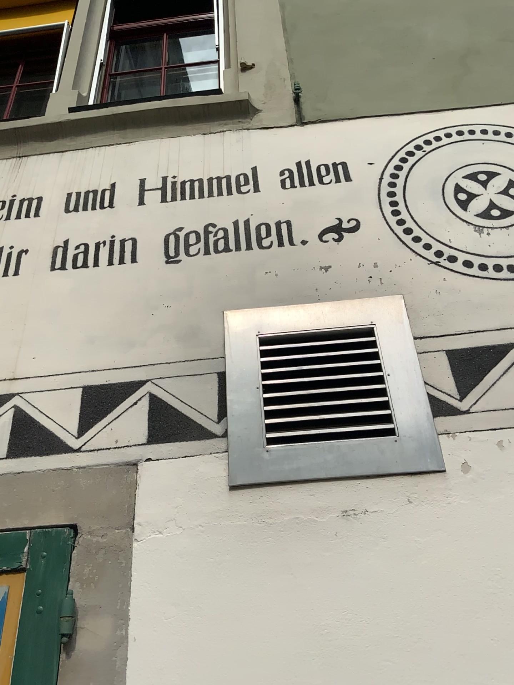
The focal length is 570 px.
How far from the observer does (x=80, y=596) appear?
4.58 ft

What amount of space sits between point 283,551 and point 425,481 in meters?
0.40

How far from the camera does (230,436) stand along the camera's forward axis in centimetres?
155

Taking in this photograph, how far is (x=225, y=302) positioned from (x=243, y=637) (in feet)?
3.09

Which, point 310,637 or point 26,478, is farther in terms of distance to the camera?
point 26,478

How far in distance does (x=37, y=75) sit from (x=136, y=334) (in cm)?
217

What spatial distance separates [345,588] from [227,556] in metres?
0.29

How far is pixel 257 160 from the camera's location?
2.15 metres

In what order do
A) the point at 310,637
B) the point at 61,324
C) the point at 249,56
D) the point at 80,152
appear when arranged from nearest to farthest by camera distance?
1. the point at 310,637
2. the point at 61,324
3. the point at 80,152
4. the point at 249,56

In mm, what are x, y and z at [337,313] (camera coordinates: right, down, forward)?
(248, -68, 1742)

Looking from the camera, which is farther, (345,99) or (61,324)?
(345,99)

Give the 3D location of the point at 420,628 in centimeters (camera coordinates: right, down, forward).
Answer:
(37, 66, 129)

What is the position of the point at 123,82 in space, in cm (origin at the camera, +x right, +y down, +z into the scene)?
(-70, -133, 301)

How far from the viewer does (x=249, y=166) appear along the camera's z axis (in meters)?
2.14

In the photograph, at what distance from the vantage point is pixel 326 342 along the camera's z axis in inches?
68.0

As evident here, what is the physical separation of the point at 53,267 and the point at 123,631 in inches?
45.8

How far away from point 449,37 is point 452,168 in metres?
0.81

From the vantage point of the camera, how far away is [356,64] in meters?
2.41

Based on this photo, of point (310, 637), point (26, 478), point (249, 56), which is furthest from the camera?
point (249, 56)

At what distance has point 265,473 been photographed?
1485mm

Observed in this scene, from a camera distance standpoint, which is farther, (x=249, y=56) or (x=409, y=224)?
(x=249, y=56)

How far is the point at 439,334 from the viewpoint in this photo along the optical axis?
1684 mm

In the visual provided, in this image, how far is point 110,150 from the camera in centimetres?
226
